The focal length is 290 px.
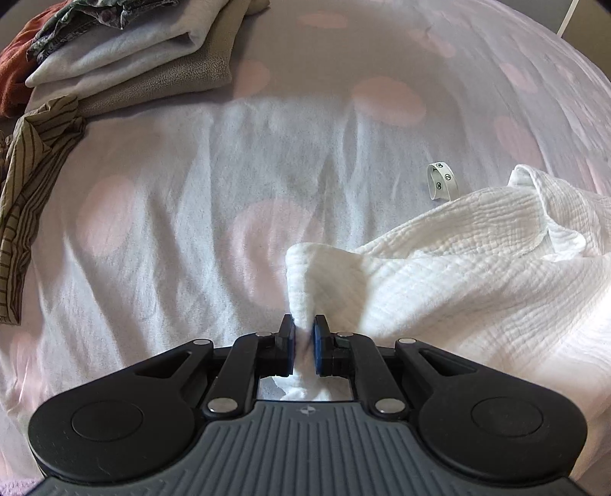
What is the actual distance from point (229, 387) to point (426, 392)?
0.170ft

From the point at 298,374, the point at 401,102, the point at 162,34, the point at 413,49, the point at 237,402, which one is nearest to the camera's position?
the point at 237,402

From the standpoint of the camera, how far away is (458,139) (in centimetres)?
21.3

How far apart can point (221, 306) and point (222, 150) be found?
0.390ft

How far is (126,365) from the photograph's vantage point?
0.145 m

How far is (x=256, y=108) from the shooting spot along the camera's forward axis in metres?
0.218

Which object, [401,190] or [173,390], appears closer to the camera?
[173,390]

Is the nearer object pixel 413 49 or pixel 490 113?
pixel 490 113

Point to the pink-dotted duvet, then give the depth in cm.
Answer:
(191, 191), 19.1 cm

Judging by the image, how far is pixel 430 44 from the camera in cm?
27.3

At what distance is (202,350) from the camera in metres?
0.086

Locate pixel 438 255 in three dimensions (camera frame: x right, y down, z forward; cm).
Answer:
(7.9, 0.0, 15.7)

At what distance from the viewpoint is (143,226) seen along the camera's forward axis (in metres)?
0.181

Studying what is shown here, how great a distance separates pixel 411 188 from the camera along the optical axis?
7.62 inches

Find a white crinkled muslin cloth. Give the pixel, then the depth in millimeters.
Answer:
(477, 260), 144 millimeters

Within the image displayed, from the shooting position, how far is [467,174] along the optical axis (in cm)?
20.1

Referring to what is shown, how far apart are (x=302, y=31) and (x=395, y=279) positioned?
315 millimetres

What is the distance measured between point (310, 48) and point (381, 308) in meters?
0.279

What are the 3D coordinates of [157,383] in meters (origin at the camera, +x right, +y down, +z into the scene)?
(-0.040, 0.034, 0.063)

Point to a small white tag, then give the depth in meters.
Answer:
(439, 179), 0.190 meters

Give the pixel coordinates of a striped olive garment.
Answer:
(27, 183)
